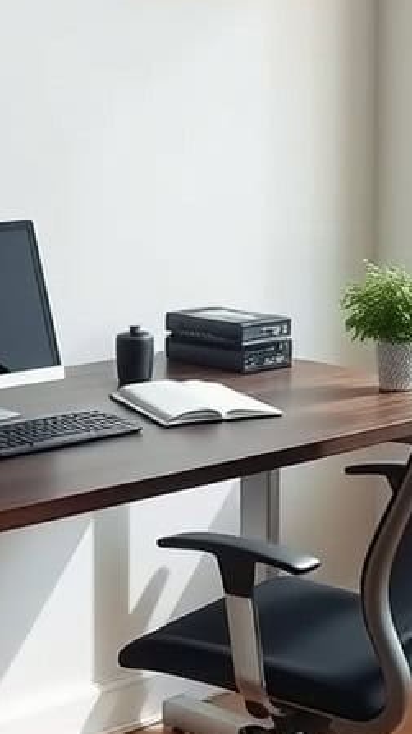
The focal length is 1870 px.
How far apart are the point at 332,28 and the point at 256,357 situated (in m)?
0.97

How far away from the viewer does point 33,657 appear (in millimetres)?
3637

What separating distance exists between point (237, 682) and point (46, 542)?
3.34 feet

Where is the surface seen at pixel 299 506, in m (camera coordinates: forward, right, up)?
(4.20, 0.21, -0.31)

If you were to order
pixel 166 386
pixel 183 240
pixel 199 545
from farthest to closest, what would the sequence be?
pixel 183 240, pixel 166 386, pixel 199 545

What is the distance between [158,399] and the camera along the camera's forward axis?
3137 mm

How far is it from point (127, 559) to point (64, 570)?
0.57 feet

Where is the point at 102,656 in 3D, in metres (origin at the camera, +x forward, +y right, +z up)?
(3.78, -0.21, -0.59)

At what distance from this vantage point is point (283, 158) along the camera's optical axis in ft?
13.3

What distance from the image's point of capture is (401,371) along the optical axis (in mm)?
3406

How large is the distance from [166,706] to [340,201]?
1.20 m

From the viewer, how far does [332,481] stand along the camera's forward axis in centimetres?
427

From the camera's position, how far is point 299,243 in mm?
4125

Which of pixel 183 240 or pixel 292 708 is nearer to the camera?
pixel 292 708

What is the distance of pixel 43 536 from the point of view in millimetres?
3625

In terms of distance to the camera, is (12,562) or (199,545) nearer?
(199,545)

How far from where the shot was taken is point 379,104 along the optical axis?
4.27 m

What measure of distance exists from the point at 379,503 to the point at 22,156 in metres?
1.38

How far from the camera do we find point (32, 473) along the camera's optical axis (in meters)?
2.71

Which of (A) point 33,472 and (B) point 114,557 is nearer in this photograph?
(A) point 33,472

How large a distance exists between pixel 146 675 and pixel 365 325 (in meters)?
0.91

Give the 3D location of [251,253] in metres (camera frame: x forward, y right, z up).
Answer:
(4.01, 0.10, 0.24)

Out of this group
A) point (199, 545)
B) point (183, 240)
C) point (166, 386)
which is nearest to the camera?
point (199, 545)
